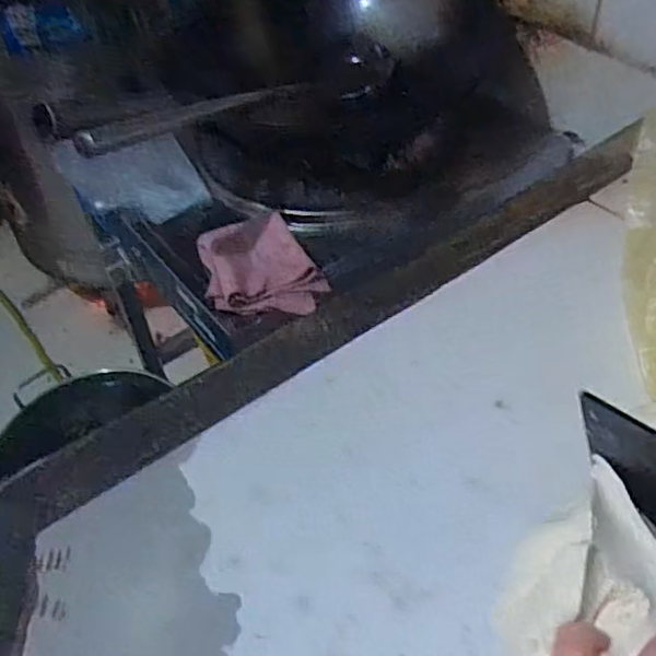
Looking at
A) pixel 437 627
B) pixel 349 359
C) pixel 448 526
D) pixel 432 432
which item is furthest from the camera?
pixel 349 359

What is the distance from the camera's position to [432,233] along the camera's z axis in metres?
0.785

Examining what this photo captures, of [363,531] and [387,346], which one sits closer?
[363,531]

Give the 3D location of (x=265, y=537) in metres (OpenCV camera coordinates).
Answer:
(-0.038, 0.125, 0.415)

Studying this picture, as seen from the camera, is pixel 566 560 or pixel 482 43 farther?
pixel 482 43

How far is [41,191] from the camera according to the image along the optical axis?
1.354 m

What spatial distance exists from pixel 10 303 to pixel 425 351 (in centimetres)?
125.6

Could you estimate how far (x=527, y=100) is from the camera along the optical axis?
2.952ft

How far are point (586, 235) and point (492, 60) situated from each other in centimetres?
42.1

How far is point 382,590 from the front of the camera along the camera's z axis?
393 mm

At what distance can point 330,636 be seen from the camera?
0.378m

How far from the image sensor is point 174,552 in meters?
0.408

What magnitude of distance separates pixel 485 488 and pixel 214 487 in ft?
0.552

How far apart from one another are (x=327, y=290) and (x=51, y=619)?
0.424 m

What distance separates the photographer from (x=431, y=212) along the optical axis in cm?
80.3

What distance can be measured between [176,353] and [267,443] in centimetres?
79.1

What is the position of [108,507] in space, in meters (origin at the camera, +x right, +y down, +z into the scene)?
(-0.136, 0.112, 0.432)

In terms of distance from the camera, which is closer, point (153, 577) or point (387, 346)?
point (153, 577)

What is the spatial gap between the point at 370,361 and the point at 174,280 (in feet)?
1.134

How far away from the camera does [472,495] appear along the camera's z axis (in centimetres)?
42.2

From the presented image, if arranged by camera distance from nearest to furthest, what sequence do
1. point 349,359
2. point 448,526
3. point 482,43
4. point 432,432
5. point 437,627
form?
point 437,627 < point 448,526 < point 432,432 < point 349,359 < point 482,43

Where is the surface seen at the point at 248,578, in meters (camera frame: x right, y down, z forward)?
(-0.045, 0.144, 0.398)

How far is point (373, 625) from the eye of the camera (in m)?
0.380
